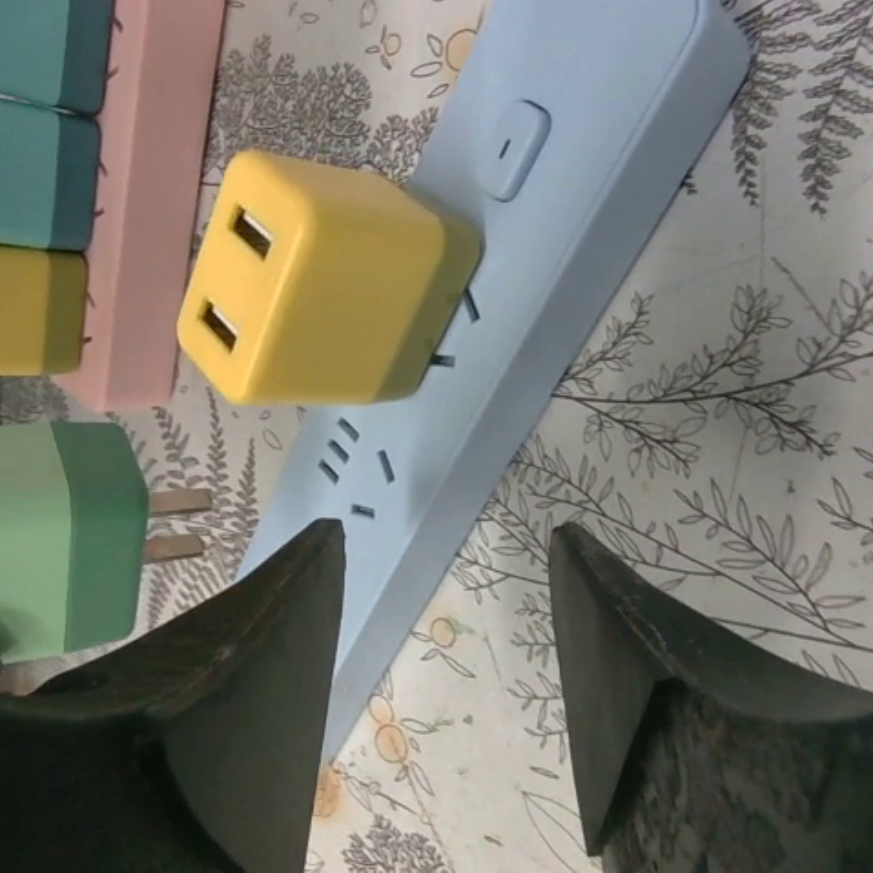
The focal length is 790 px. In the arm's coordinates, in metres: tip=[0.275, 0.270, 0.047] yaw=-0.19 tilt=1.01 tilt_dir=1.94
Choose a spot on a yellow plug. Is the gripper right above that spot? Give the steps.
Yellow plug: pixel (332, 263)
Going straight down, the gripper lands at: (566, 513)
Gap right in the picture ≈ -0.002 m
Gap up in the picture ≈ 0.049 m
Picture right, in the arm's axes = (cos(yaw), sin(yaw)) = (cos(-0.19), sin(-0.19)) = (0.982, -0.189)
Picture up, in the arm's axes = (-sin(yaw), cos(yaw)) = (0.189, 0.982)
Move = gap right · picture right + gap up · picture up = -0.002 · (0.982, -0.189) + 0.049 · (0.189, 0.982) = (0.007, 0.048) m
Goal = tip + move = (0.275, 0.270) + (0.007, 0.048) = (0.282, 0.318) m
Length of the move = √(0.007² + 0.048²) = 0.049 m
Lined up (within 0.02 m)? 0.049 ≥ 0.02, so no
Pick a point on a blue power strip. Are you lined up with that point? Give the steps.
Blue power strip: pixel (600, 79)
Going straight down, the gripper lands at: (566, 513)
Gap right in the picture ≈ 0.025 m
Gap up in the picture ≈ 0.083 m
Picture right, in the arm's axes = (cos(yaw), sin(yaw)) = (cos(-0.19), sin(-0.19)) = (0.982, -0.189)
Picture up, in the arm's axes = (-sin(yaw), cos(yaw)) = (0.189, 0.982)
Move = gap right · picture right + gap up · picture up = 0.025 · (0.982, -0.189) + 0.083 · (0.189, 0.982) = (0.040, 0.077) m
Goal = tip + move = (0.275, 0.270) + (0.040, 0.077) = (0.315, 0.347) m
Length of the move = √(0.040² + 0.077²) = 0.087 m
Lined up (within 0.02 m)? 0.087 ≥ 0.02, so no
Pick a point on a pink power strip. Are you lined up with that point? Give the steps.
Pink power strip: pixel (166, 35)
Going straight down, the gripper lands at: (566, 513)
Gap right in the picture ≈ -0.123 m
Gap up in the picture ≈ 0.134 m
Picture right, in the arm's axes = (cos(yaw), sin(yaw)) = (cos(-0.19), sin(-0.19)) = (0.982, -0.189)
Picture up, in the arm's axes = (-sin(yaw), cos(yaw)) = (0.189, 0.982)
Move = gap right · picture right + gap up · picture up = -0.123 · (0.982, -0.189) + 0.134 · (0.189, 0.982) = (-0.095, 0.155) m
Goal = tip + move = (0.275, 0.270) + (-0.095, 0.155) = (0.180, 0.425) m
Length of the move = √((-0.095)² + 0.155²) = 0.182 m
Lined up (within 0.02 m)? 0.182 ≥ 0.02, so no
